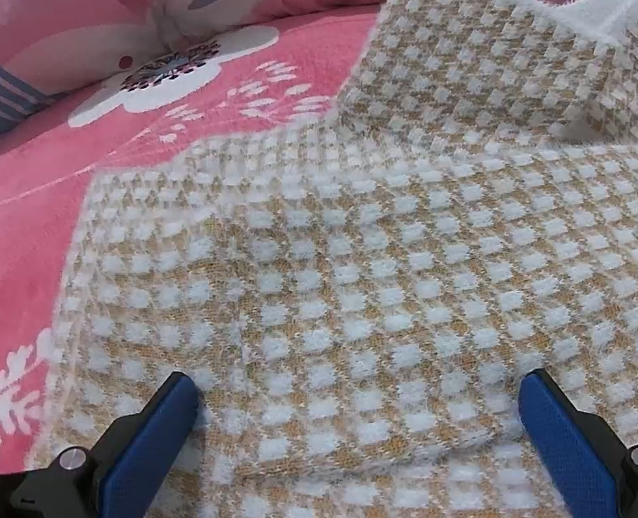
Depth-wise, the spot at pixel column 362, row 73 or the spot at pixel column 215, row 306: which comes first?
spot at pixel column 215, row 306
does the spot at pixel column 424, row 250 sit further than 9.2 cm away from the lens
yep
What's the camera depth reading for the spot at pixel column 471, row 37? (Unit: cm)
16.3
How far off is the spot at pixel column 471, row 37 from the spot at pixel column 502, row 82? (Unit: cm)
2.7
